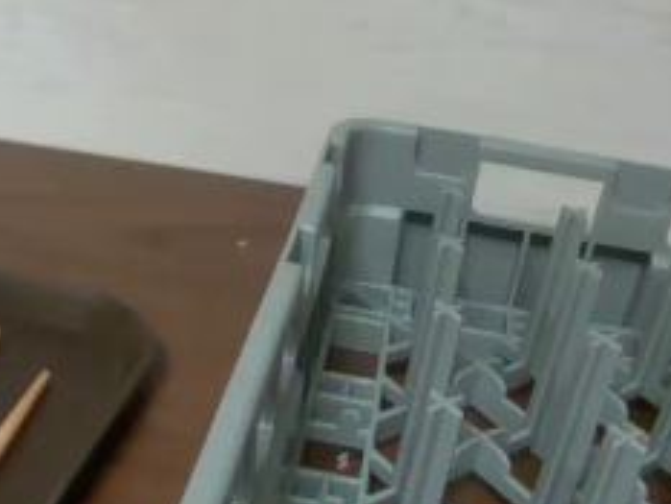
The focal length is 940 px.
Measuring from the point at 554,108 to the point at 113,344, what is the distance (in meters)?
0.32

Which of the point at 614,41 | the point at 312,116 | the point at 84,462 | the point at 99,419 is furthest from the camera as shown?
the point at 312,116

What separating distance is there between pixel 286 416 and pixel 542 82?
35.4 cm

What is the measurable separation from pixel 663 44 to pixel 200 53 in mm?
281

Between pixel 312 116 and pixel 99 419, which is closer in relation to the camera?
pixel 99 419

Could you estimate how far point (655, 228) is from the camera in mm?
454

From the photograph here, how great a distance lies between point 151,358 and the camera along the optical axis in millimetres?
411

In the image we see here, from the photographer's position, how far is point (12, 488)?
0.33m

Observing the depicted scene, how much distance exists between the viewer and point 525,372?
43.4 centimetres

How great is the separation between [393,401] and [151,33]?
1.014 feet

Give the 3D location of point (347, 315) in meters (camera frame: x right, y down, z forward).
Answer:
(0.005, 0.031, 0.451)

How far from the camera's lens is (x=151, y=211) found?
0.56 metres

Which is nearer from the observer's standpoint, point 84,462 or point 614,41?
point 84,462

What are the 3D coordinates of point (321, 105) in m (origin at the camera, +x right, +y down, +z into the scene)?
(-0.009, -0.092, 0.601)

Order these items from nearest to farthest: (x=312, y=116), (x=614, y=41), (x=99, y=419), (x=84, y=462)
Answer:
1. (x=84, y=462)
2. (x=99, y=419)
3. (x=614, y=41)
4. (x=312, y=116)

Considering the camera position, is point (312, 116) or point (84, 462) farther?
point (312, 116)

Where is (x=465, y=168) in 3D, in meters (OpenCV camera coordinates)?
(0.062, -0.040, 0.455)

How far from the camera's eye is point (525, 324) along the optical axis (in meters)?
0.47

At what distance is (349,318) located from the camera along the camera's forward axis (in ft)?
1.47

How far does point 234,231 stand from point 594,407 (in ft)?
0.94

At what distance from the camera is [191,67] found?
599 millimetres

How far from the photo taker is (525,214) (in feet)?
1.51

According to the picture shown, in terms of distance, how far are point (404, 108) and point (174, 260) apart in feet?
0.60
